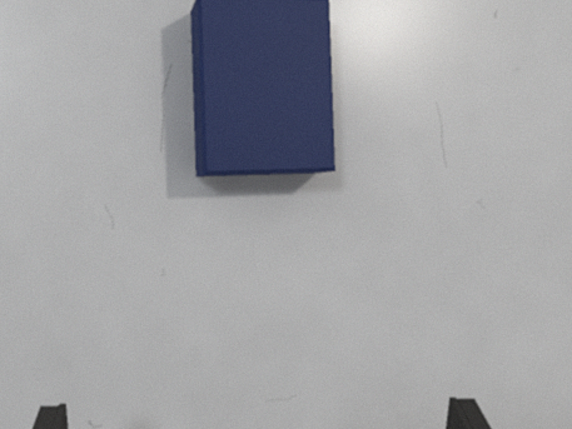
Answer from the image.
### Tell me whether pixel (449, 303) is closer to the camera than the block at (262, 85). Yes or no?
no

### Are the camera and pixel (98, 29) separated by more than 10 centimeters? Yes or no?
yes

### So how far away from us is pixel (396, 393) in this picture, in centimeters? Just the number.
24.1

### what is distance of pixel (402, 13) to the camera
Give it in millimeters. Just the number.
239

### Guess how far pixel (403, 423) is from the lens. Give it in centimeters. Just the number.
24.2

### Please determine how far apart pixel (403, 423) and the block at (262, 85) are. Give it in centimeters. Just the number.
12.1

